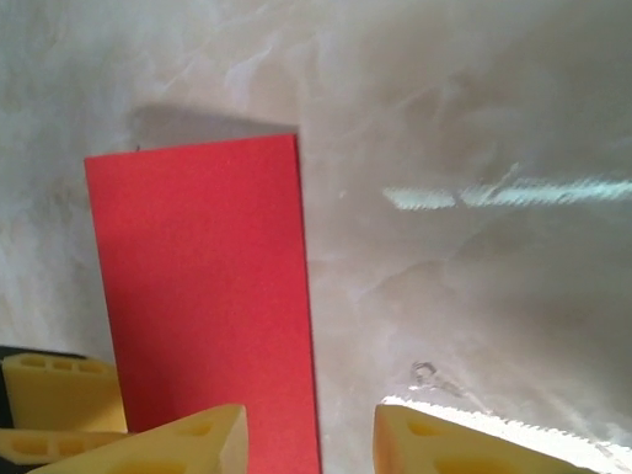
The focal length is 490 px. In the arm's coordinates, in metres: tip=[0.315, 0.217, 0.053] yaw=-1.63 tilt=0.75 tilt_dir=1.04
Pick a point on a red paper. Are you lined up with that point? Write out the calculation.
Red paper: at (201, 223)
Going straight down, the gripper lands at: (416, 362)
Gap right in the picture ≈ -0.069 m
Gap up in the picture ≈ 0.033 m
Picture right, in the arm's axes = (cos(yaw), sin(yaw)) = (cos(-1.63), sin(-1.63)) = (-0.059, -0.998)
Picture up, in the arm's axes = (-sin(yaw), cos(yaw)) = (0.998, -0.059)
Move = gap right · picture right + gap up · picture up = -0.069 · (-0.059, -0.998) + 0.033 · (0.998, -0.059) = (0.037, 0.067) m
Goal = tip + move = (0.315, 0.217) + (0.037, 0.067) = (0.352, 0.284) m
Distance to move = √(0.037² + 0.067²) = 0.077 m
Lined up (within 0.02 m)? 0.077 ≥ 0.02, so no
